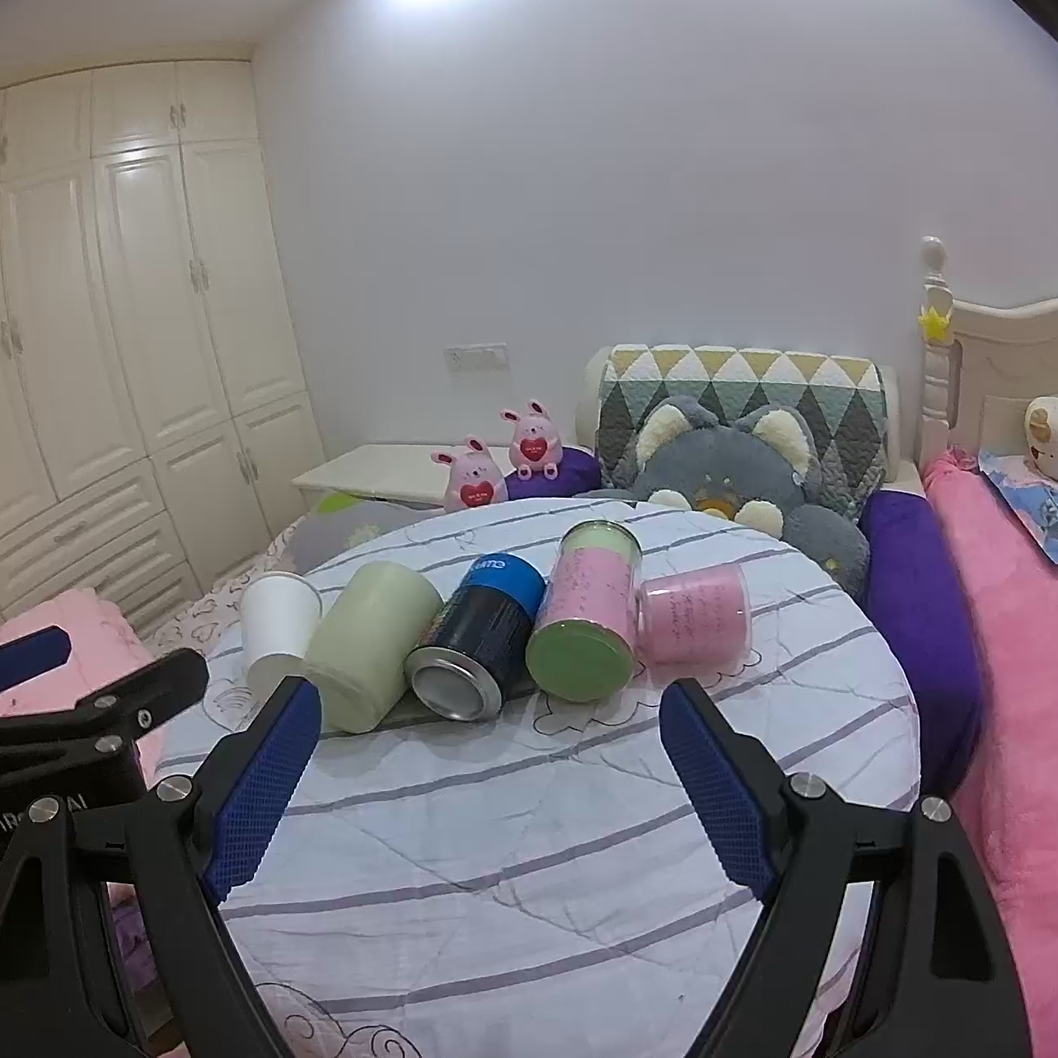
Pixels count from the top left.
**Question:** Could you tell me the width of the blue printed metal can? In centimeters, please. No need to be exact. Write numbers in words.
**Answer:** Six centimetres.

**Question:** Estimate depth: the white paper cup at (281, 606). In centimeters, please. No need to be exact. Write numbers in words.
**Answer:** Thirty-six centimetres.

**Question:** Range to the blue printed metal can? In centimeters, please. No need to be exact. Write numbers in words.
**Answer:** Twenty-nine centimetres.

